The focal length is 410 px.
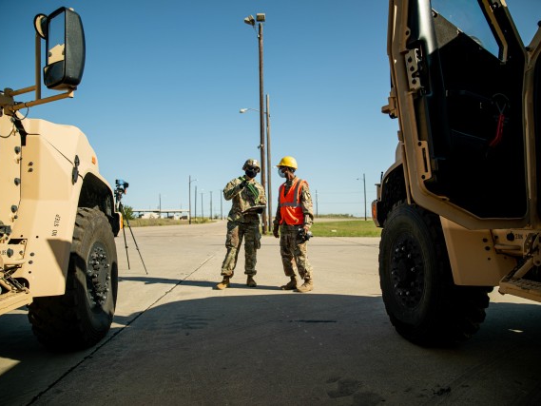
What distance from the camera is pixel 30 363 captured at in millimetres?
2846

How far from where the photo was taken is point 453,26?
9.35ft

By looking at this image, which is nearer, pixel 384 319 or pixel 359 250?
pixel 384 319

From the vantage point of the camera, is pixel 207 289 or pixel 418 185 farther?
pixel 207 289

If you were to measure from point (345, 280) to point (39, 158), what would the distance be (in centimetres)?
497

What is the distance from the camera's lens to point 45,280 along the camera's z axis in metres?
2.55

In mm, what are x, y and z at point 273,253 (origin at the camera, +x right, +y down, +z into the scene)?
(80, 1442, 11720)

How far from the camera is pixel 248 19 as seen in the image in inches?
819

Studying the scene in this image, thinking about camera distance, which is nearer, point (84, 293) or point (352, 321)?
point (84, 293)

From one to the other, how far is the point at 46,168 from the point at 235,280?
4553 mm

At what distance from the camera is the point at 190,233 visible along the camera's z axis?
2554cm

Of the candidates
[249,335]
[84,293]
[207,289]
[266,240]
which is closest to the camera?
[84,293]

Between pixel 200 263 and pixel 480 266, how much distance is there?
24.0 ft

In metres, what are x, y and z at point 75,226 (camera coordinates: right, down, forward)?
(-1.46, 0.18, 3.05)

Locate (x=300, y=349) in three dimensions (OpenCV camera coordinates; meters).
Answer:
(0.23, 1.13, 3.15)

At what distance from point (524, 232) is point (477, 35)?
1.53 metres

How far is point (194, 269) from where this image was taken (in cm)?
818

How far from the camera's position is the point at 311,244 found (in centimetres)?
1461

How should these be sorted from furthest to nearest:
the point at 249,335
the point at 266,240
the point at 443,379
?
the point at 266,240 > the point at 249,335 > the point at 443,379

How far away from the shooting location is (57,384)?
247 cm

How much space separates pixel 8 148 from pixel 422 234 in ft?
9.14

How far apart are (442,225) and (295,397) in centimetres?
141

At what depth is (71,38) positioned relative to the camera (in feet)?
7.69
